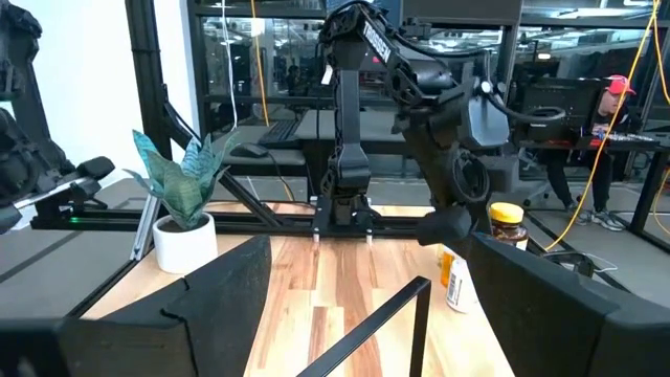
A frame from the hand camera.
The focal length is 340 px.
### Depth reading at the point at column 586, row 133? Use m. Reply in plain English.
Relative to the camera, the point at column 586, row 133 sits at a depth of 2.07m.

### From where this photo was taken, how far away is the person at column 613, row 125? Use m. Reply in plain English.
The z-distance from the camera to the person at column 613, row 125 is 2.15m.

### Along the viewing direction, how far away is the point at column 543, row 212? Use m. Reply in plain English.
The camera is separated from the point at column 543, row 212 by 2.88m.

